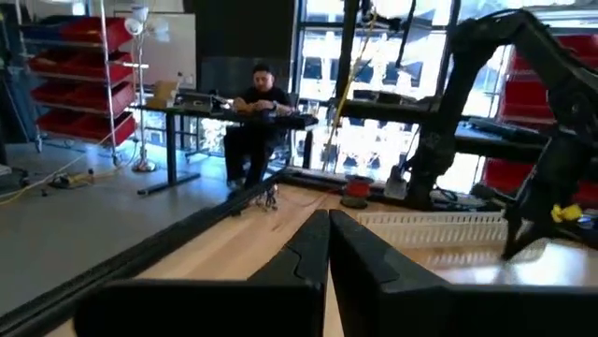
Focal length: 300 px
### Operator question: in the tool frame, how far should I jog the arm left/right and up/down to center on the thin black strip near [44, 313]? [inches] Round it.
Move the gripper 11 inches to the left and 7 inches down.

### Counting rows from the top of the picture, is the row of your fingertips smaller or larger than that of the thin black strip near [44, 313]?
The row number is smaller for the fingertips.

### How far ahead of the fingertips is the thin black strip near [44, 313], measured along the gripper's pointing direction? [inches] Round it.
6 inches in the pointing direction.

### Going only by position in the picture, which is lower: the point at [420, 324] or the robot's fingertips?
The point at [420, 324] is lower in the picture.

